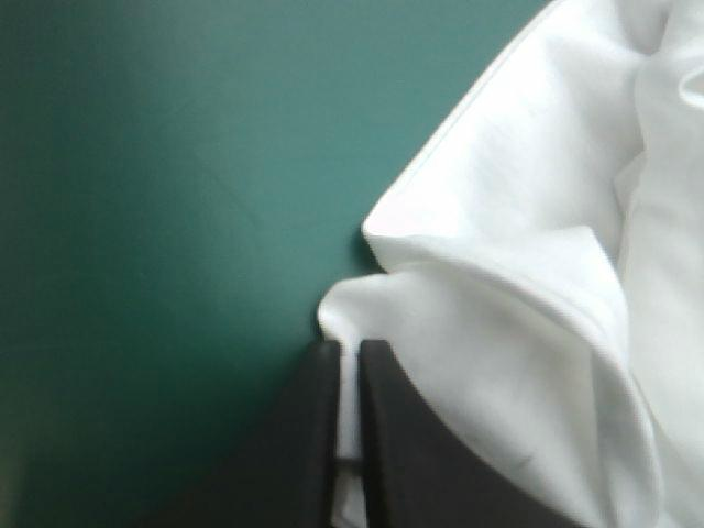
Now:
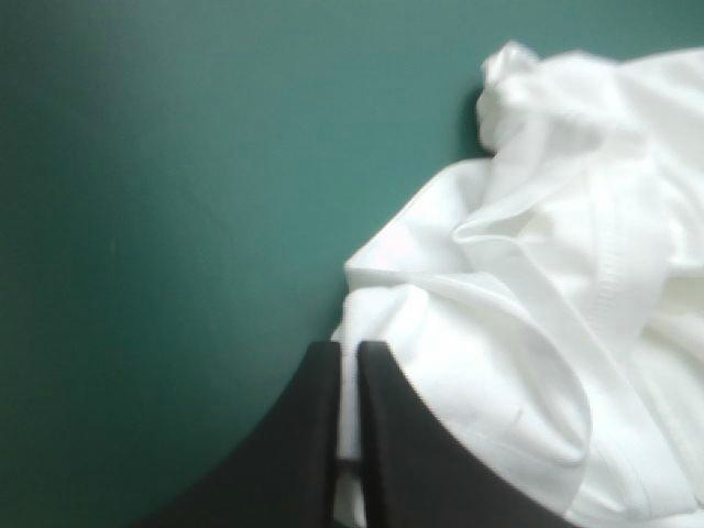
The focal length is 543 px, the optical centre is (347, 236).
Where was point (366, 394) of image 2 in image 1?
on the gripper
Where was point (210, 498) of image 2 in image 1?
on the gripper
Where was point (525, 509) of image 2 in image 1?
on the gripper
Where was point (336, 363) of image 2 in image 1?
on the gripper
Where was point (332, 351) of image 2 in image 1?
on the gripper
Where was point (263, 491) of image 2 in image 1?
on the gripper
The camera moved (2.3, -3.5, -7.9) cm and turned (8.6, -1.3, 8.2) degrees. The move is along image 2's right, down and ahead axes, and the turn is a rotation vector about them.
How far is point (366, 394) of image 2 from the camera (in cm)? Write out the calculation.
In image 1: it moves with the camera, so can't triangulate
Estimated depth ~ 9.4 cm
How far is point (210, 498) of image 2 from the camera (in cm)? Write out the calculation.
In image 1: it moves with the camera, so can't triangulate
Estimated depth ~ 6.4 cm
